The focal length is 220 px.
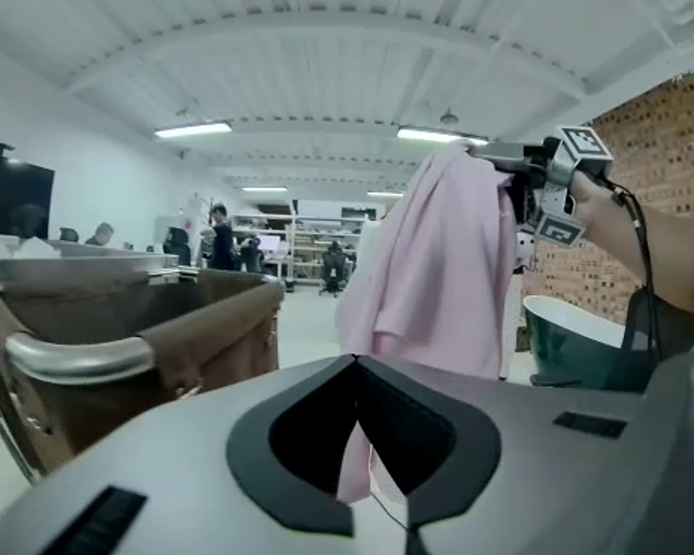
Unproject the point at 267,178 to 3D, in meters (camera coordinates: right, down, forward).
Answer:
(-1.846, -2.229, 4.686)

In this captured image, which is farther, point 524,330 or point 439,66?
point 524,330

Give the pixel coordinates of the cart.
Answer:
(108, 340)

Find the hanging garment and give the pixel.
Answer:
(429, 267)

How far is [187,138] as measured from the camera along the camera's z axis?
3035 mm

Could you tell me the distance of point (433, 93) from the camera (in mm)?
1924

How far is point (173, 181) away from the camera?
3.457 m

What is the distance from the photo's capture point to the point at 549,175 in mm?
179

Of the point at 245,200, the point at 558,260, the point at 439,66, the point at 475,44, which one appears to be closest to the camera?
the point at 475,44

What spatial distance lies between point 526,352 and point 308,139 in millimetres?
4385

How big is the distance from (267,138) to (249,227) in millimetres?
2281

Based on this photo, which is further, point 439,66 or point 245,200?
point 245,200

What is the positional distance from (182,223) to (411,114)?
4046mm

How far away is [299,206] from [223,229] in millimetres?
2774

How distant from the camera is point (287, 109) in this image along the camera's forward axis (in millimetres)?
2450

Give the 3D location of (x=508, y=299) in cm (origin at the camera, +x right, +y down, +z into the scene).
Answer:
(131.3, 21.7, 161.2)

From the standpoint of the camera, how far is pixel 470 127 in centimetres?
252.5

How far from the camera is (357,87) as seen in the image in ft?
6.465

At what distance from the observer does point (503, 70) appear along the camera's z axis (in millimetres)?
1332
